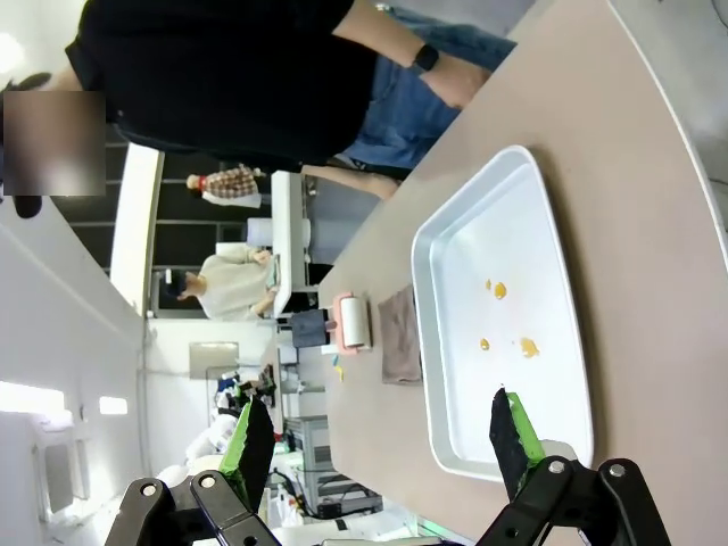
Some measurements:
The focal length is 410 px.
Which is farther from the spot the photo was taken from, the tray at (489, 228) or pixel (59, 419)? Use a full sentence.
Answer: From the camera's viewpoint, the farther of the tray at (489, 228) and pixel (59, 419) is pixel (59, 419).
